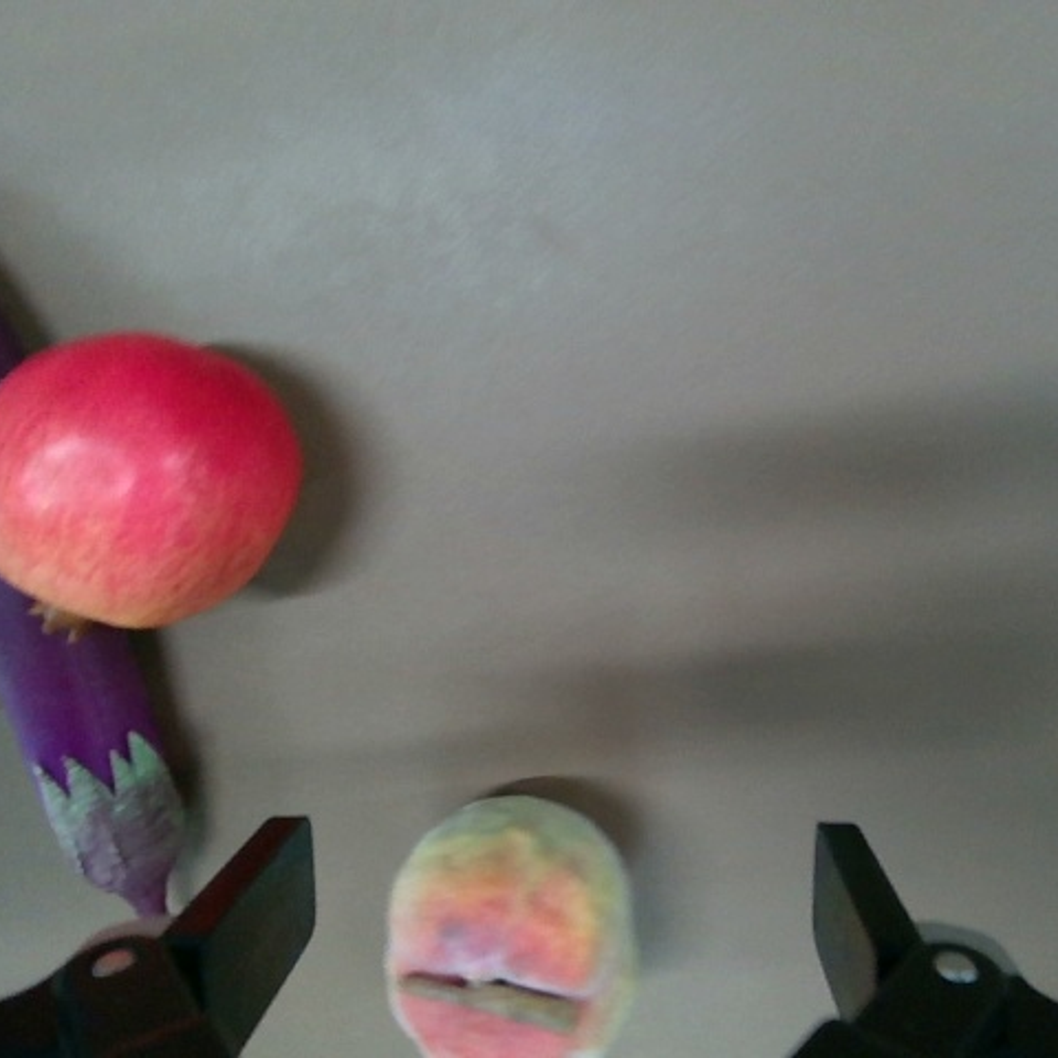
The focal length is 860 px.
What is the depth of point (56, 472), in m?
0.196
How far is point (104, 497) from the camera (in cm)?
19.8
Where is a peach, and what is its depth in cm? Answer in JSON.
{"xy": [512, 946], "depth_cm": 23.1}
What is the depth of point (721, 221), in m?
0.240
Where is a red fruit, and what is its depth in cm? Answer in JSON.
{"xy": [133, 461], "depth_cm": 19.9}
